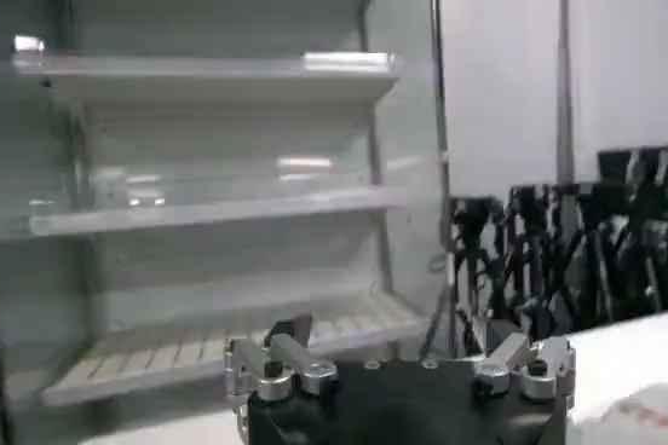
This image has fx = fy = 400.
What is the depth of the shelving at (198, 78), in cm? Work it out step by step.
Physical size ≈ 84.8 cm
Opposite edges: (39, 80), (397, 76)
Size in pixels = √((397 − 39)² + (80 − 76)²) = 358 px
Distance from the camera = focal length × physical size ÷ size in pixels = 400 × 84.8 ÷ 358 = 94.7 cm
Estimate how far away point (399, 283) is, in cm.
140.1
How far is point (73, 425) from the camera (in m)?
1.098
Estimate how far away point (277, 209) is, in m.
0.973
